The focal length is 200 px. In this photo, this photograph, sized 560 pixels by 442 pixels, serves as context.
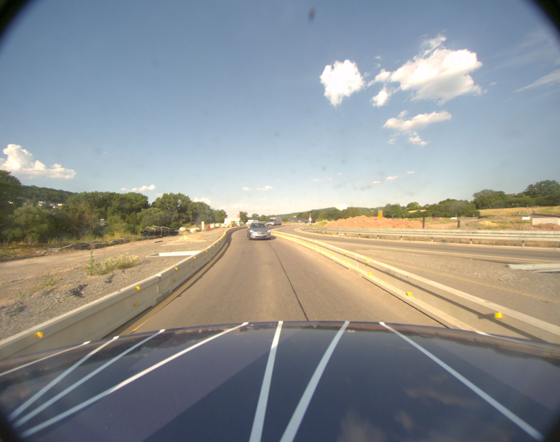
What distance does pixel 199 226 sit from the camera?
4221cm

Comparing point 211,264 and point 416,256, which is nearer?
point 211,264

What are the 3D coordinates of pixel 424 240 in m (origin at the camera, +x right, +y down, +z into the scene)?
(12.23, 1.45, 16.77)

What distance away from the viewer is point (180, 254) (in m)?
10.1

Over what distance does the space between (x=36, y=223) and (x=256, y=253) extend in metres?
113

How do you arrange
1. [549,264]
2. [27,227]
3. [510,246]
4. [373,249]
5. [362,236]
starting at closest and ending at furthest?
[549,264], [373,249], [510,246], [362,236], [27,227]

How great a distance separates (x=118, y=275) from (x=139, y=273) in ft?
2.12

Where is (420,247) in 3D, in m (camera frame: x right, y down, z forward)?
(8.55, 1.47, 12.01)

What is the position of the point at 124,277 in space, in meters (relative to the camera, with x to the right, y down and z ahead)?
(-5.12, 1.76, 6.44)

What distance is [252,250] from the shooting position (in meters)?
11.1

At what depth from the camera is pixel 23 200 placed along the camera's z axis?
7761cm

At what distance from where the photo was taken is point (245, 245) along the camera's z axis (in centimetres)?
1309

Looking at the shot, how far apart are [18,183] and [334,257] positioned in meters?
128

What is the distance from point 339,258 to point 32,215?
117 meters

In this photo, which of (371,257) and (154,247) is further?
(154,247)

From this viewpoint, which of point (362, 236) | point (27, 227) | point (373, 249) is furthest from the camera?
point (27, 227)

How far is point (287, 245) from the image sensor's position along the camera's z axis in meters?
12.7

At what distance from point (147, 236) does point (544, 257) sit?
3226 cm

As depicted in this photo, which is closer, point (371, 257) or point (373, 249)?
point (371, 257)

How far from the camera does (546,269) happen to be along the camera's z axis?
5342mm

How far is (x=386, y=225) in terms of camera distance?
49.0m

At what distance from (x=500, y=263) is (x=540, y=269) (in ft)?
5.11

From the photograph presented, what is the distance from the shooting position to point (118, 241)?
18477mm
